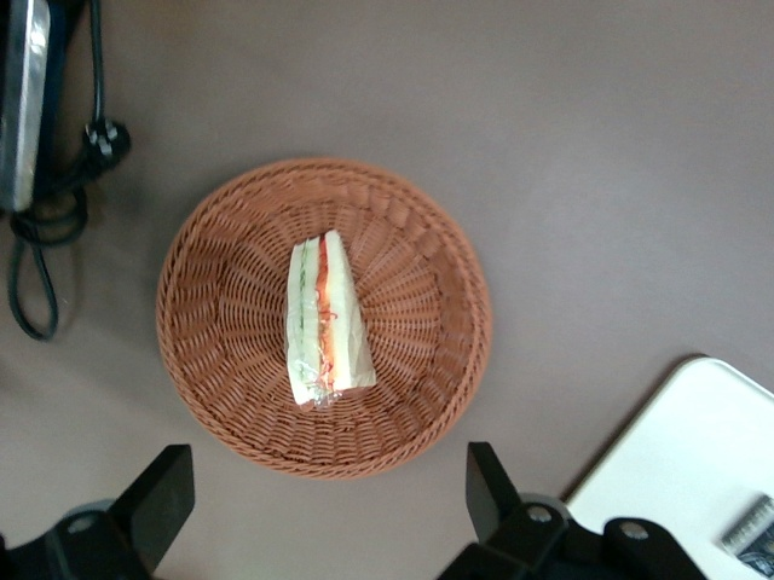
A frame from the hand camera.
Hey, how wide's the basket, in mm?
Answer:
roughly 291 millimeters
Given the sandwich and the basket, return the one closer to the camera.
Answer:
the sandwich
